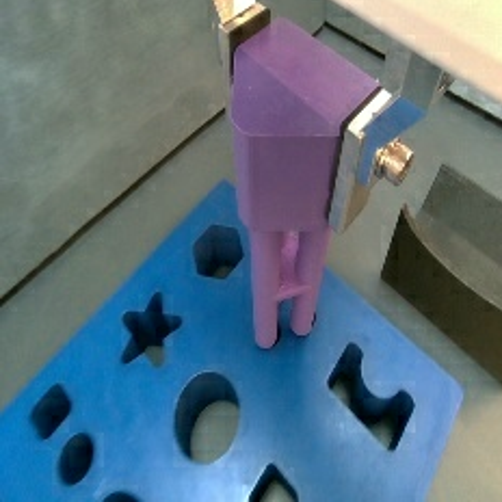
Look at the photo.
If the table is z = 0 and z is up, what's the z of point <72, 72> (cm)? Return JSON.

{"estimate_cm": 8.6}

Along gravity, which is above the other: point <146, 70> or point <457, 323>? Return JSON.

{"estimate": "point <146, 70>"}

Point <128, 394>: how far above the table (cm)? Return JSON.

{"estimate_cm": 5.0}

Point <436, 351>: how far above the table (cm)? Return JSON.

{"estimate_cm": 0.0}

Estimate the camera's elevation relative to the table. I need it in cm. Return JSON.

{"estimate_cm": 27.4}

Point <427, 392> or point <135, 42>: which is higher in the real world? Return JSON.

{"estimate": "point <135, 42>"}

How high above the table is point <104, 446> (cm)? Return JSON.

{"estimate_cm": 5.0}

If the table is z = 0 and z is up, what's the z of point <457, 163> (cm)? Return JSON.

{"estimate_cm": 0.0}

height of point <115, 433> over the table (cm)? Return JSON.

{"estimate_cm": 5.0}

